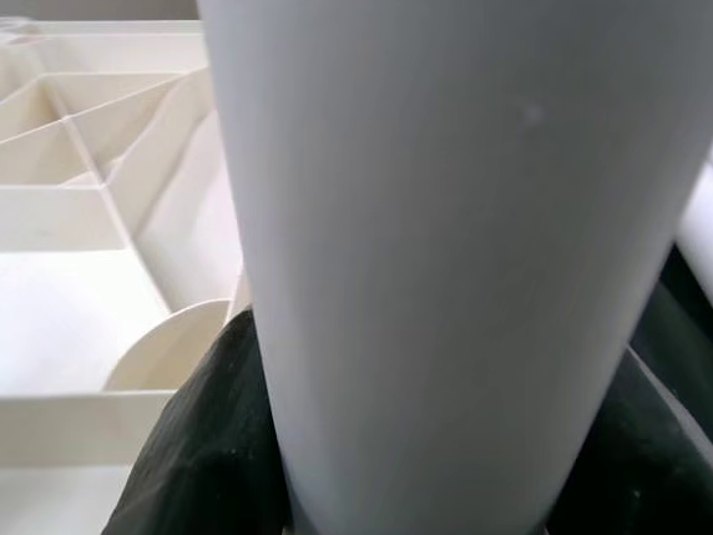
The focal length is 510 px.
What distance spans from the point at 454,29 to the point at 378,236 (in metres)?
0.021

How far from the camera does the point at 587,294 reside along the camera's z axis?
56 millimetres

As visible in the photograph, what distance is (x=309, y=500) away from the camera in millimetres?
61

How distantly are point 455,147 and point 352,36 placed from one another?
14mm

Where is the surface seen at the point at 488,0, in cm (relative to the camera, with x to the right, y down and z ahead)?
(1.1, -2.2, 4.1)

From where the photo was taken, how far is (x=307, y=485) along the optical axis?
60 mm

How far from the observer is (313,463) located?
5.8cm

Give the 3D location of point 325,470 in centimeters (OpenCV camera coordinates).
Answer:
(-0.3, 2.3, 5.8)

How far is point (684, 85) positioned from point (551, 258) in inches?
0.79

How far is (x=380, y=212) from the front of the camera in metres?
0.051

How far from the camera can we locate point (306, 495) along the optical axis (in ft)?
0.200

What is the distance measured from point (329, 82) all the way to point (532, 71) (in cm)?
1.8

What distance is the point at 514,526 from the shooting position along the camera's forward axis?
0.193ft

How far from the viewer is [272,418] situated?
0.202ft

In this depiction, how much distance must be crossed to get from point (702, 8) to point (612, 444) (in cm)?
4.5

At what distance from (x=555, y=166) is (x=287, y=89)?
2.7 centimetres

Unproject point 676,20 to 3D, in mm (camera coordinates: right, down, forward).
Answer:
(27, -21, 42)

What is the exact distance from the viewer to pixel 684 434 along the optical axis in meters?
0.058
